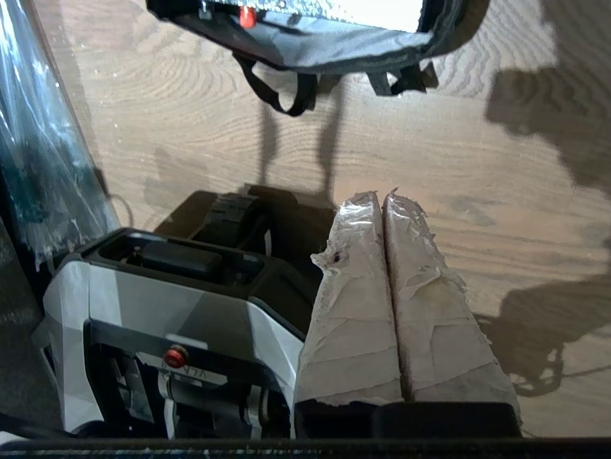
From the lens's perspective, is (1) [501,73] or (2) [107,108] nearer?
(1) [501,73]

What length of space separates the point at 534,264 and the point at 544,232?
58 mm

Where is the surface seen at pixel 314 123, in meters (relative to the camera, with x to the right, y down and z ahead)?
(0.013, -0.151, 0.588)

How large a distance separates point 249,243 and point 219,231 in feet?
0.16

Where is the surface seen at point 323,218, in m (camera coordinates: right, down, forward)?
(0.030, -0.018, 0.662)

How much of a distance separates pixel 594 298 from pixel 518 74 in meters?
0.36

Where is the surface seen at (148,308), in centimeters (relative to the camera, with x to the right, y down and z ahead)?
(-18.2, 9.2, 49.5)

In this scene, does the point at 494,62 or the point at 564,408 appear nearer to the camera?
the point at 494,62

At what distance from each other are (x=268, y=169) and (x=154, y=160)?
211mm

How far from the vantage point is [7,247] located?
767 millimetres

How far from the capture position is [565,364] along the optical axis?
657 mm

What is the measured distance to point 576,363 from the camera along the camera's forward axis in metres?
0.65

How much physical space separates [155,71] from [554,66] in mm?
549

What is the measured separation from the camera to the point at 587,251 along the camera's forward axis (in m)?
0.54

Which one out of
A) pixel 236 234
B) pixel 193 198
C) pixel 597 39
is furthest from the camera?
pixel 193 198

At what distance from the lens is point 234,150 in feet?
2.16

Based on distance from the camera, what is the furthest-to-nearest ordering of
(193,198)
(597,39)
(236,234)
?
(193,198), (236,234), (597,39)

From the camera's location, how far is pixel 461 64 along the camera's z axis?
0.48 m

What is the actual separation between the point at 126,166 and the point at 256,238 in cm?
30.8

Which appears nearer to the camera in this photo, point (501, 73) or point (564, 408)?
point (501, 73)

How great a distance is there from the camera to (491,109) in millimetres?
494

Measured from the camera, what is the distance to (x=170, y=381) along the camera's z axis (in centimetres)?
55.5

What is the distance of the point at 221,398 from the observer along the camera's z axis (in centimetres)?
53.6
